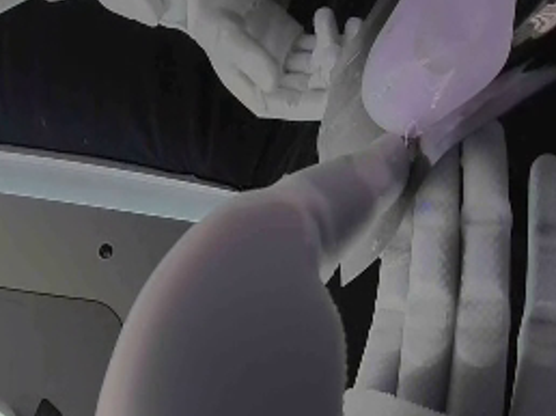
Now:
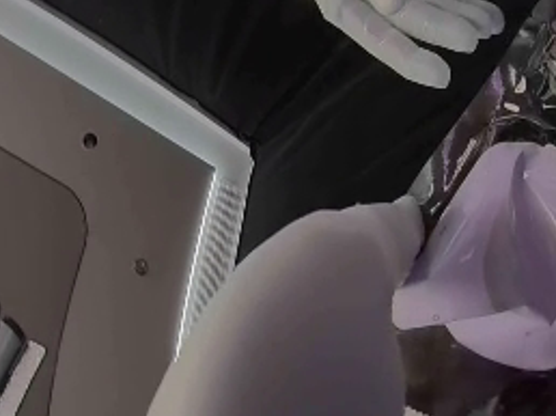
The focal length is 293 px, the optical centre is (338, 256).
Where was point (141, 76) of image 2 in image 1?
[135, 175]
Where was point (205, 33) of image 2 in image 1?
[183, 112]
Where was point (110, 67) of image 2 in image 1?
[106, 178]
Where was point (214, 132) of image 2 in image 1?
[215, 197]
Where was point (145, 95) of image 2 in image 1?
[144, 190]
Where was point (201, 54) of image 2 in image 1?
[185, 133]
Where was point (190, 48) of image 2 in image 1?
[173, 131]
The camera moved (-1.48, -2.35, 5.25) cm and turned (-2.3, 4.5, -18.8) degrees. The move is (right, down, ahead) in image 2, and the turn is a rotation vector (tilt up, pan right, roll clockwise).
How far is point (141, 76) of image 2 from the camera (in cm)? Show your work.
In image 1: (135, 175)
Lens distortion: too large to triangulate
Estimated depth ≈ 117.2 cm
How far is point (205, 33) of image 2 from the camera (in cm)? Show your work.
In image 1: (183, 112)
Lens distortion: too large to triangulate
Estimated depth ≈ 104.1 cm
